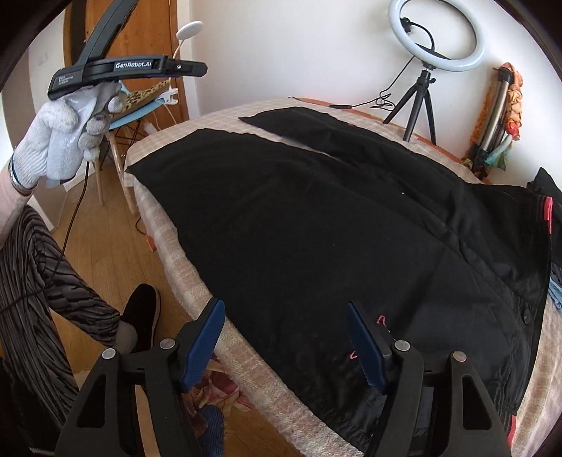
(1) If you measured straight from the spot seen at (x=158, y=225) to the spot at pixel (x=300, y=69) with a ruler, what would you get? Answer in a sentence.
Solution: It's about 79.1 cm.
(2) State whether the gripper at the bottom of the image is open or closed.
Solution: The gripper is open, with its two dark fingers spread apart.
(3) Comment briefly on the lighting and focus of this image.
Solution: Bright indoor lighting, mostly sharp focus
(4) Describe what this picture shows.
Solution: A gripper's two dark fingers point toward a black garment spread out on a light checked surface, with a ring light on a tripod behind it and a gloved hand holding another black device at the left.
